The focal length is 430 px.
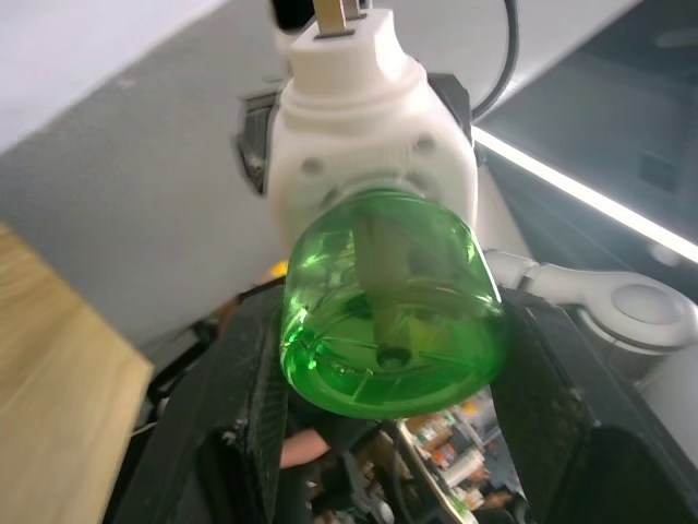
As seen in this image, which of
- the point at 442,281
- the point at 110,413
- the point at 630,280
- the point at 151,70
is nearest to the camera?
the point at 442,281

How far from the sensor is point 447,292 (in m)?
0.072

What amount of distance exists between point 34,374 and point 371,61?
0.378 metres

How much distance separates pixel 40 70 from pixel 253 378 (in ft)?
1.919

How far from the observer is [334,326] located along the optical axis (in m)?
0.076

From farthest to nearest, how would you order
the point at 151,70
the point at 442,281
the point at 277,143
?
the point at 151,70 → the point at 277,143 → the point at 442,281

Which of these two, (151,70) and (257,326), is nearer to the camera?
(257,326)

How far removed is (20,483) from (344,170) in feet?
1.047

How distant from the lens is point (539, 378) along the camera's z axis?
0.224ft

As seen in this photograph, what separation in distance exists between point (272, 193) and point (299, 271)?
0.092 feet

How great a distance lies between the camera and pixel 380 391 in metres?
0.081

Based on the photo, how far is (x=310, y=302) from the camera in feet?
0.249

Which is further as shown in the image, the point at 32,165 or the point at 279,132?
the point at 32,165

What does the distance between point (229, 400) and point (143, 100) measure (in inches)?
24.89

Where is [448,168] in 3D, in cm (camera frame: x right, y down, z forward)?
(2.5, -2.3, 10.4)

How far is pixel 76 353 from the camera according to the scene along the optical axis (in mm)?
407

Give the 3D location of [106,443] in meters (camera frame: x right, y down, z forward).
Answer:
(-0.207, 0.156, 0.373)

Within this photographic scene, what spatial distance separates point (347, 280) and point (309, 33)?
0.198ft

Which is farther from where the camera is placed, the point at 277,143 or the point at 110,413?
the point at 110,413

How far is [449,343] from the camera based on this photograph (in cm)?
7.7

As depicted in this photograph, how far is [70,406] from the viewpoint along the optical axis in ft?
1.171

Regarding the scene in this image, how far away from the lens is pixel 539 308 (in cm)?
7.5

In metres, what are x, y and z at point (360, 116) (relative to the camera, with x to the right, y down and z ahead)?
(0.003, -0.031, 0.093)
